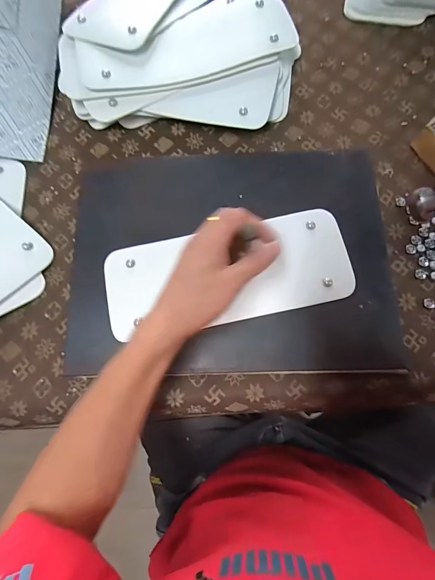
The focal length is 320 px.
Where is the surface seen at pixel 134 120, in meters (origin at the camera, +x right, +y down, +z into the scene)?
(-0.122, -0.247, 0.472)

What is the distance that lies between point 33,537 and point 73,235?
1.087 ft

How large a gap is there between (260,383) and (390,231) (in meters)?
0.26

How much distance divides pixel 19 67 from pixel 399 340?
62.9 centimetres

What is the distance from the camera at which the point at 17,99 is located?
0.47 m

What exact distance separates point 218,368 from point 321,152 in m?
0.32

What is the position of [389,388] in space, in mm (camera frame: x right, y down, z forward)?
(198, 114, 373)

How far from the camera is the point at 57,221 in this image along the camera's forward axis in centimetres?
44.5

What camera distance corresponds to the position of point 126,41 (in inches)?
17.36

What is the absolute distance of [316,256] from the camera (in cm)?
40.3

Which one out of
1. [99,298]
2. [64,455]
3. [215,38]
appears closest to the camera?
[64,455]

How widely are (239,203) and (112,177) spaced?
181mm

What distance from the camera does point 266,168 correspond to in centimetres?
44.5

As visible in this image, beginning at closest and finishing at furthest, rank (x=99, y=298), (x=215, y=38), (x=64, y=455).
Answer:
1. (x=64, y=455)
2. (x=99, y=298)
3. (x=215, y=38)

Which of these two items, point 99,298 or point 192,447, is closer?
point 99,298

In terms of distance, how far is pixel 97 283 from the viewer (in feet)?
1.34

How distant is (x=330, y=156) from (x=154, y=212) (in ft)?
0.82

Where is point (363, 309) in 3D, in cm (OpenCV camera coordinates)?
(17.5, 2.3, 38.7)

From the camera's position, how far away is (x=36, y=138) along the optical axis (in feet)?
1.55

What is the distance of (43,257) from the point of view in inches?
16.69

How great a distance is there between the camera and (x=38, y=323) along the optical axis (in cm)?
41.2

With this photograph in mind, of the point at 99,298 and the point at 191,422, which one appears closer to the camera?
the point at 99,298

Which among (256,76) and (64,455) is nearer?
(64,455)
